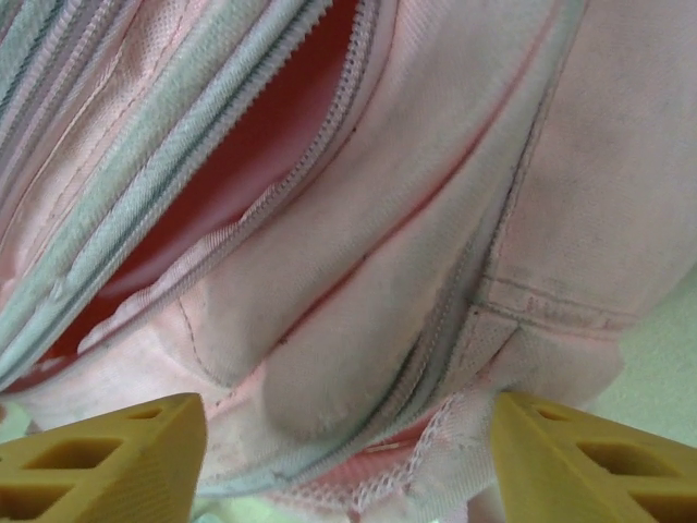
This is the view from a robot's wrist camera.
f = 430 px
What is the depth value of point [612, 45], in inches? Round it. 3 in.
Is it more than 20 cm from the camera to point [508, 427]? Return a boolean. False
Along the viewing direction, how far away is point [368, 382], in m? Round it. 0.10 m.
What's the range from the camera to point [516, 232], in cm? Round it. 9 cm.
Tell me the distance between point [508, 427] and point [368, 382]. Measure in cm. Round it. 3 cm.
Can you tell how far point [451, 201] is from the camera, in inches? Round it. 3 in.
